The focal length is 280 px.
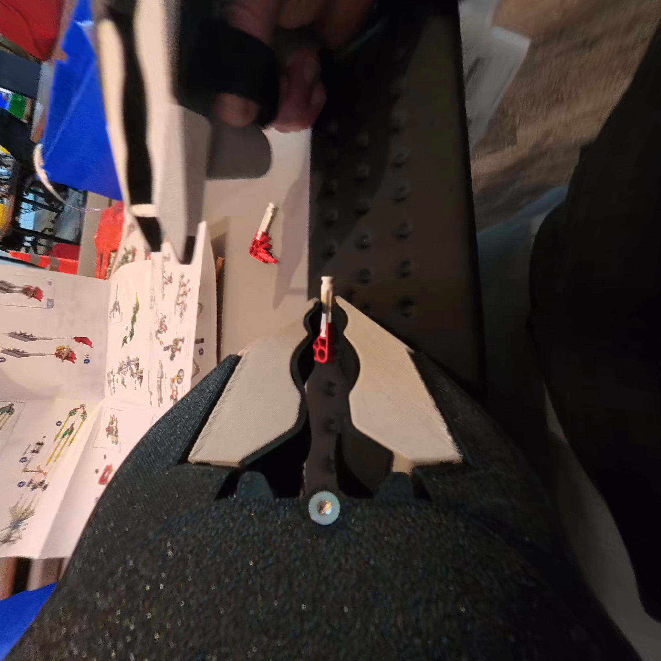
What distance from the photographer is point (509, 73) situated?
21.87 inches

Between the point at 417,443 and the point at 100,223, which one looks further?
the point at 100,223

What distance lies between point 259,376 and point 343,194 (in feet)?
0.459

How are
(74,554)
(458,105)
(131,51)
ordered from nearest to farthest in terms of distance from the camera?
(74,554) → (131,51) → (458,105)

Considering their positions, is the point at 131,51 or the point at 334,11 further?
the point at 334,11

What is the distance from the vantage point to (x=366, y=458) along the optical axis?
0.229 ft

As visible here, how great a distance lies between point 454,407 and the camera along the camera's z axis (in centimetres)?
7.6

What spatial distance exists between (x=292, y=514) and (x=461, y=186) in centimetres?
15.6

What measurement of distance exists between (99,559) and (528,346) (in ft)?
0.579

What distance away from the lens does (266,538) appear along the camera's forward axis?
0.047 m

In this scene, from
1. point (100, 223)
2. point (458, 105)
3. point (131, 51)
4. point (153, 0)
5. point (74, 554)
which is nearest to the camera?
point (74, 554)

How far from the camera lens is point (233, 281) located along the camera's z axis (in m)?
0.267

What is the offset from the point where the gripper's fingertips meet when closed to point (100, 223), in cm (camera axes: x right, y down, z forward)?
(-43.1, -18.5, 36.7)

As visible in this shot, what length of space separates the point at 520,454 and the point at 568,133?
1109 mm

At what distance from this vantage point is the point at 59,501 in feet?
1.178

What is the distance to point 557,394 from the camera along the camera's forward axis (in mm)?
128

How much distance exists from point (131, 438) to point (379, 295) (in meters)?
0.375

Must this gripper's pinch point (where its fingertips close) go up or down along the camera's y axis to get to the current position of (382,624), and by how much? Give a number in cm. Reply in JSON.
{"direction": "down", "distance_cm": 5.7}

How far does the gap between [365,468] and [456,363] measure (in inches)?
3.07

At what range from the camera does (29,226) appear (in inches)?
162.34

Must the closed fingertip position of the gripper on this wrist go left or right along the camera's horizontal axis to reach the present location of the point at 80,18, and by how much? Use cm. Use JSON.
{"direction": "left", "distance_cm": 34.8}

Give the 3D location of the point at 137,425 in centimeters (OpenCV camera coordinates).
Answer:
(-23.9, 11.7, 34.4)

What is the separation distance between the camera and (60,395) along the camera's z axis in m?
0.398

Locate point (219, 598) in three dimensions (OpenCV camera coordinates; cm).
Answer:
(-1.6, 4.0, 4.1)

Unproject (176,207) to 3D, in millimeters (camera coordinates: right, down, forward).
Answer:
(-70, -55, 125)

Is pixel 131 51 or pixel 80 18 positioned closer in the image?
pixel 131 51

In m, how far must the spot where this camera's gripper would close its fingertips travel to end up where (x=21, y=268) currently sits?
0.467
